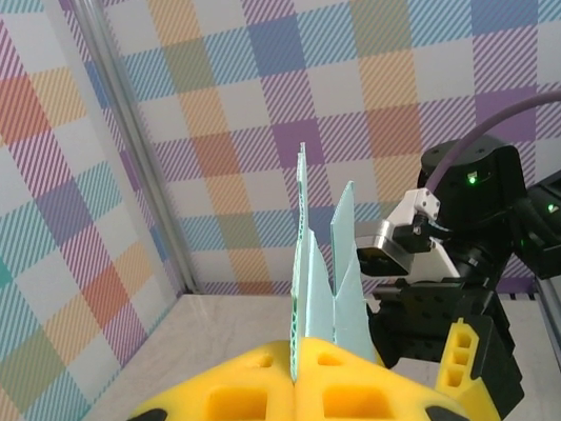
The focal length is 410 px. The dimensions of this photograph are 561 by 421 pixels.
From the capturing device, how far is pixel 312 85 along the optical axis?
2.353ft

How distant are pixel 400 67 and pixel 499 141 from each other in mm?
389

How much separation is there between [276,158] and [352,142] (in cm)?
15.1

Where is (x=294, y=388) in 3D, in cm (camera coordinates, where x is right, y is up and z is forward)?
(0.2, -3.0, 6.9)

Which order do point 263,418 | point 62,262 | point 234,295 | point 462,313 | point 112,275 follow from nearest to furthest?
point 263,418 → point 462,313 → point 62,262 → point 112,275 → point 234,295

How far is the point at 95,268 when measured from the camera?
75.4cm

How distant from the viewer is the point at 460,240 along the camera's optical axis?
1.066 ft

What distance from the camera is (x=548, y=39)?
1.913ft

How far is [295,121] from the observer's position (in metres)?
0.756

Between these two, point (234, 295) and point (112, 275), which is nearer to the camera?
point (112, 275)

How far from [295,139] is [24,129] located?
443mm

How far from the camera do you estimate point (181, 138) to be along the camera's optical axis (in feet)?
2.767

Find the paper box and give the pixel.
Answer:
[318,271]

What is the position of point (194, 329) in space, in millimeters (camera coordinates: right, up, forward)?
(-170, -235, 819)

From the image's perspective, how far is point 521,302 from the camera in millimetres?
678

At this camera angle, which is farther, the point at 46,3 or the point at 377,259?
the point at 46,3

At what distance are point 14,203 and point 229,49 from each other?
1.400ft

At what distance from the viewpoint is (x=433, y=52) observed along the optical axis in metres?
0.636
